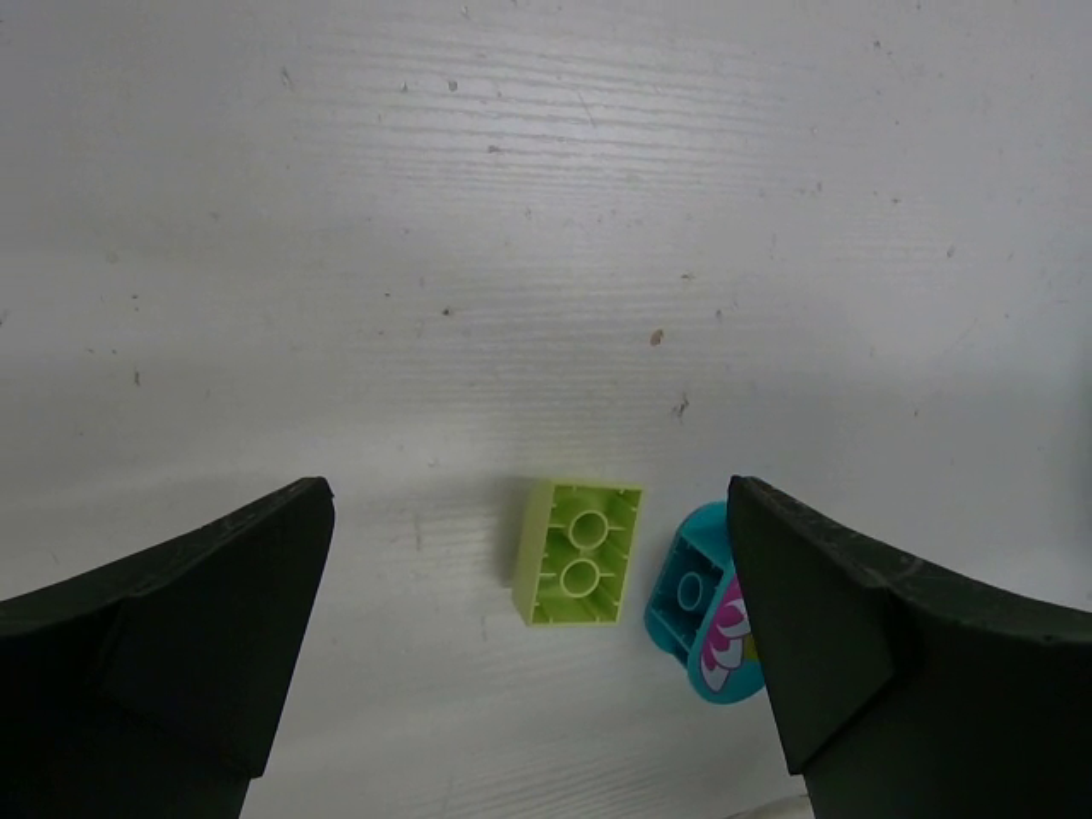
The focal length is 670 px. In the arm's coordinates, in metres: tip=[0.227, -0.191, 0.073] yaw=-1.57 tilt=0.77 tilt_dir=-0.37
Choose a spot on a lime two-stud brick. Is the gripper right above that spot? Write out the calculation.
Lime two-stud brick: pixel (577, 524)
Going straight down, the gripper lands at: (465, 436)
Error right in the image ≈ 0.032 m
Error up in the image ≈ -0.028 m
Image right, in the arm's axes = (cos(yaw), sin(yaw)) = (cos(-1.57), sin(-1.57)) = (0.001, -1.000)
Image up, in the arm's axes = (-sin(yaw), cos(yaw)) = (1.000, 0.001)
Move = error right · image right + error up · image up = 0.032 · (0.001, -1.000) + (-0.028) · (1.000, 0.001) = (-0.028, -0.032) m
Goal = tip + move = (0.227, -0.191) + (-0.028, -0.032) = (0.199, -0.223) m
Distance to move = √((-0.028)² + (-0.032)²) = 0.043 m
Lined up (within 0.02 m)? 0.043 ≥ 0.02, so no
